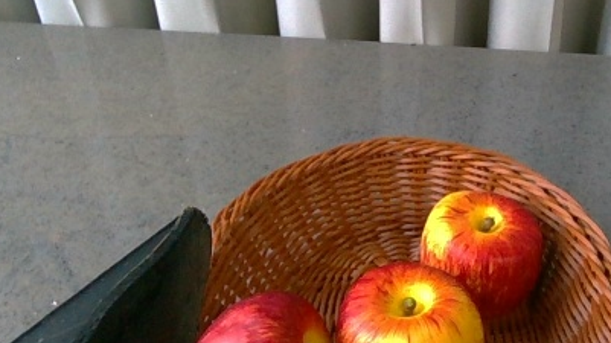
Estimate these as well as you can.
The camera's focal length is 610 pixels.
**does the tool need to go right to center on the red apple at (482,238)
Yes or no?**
yes

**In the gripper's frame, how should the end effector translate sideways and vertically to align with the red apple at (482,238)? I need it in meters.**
right: 0.039 m, down: 0.162 m

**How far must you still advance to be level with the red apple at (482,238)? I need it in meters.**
around 0.175 m

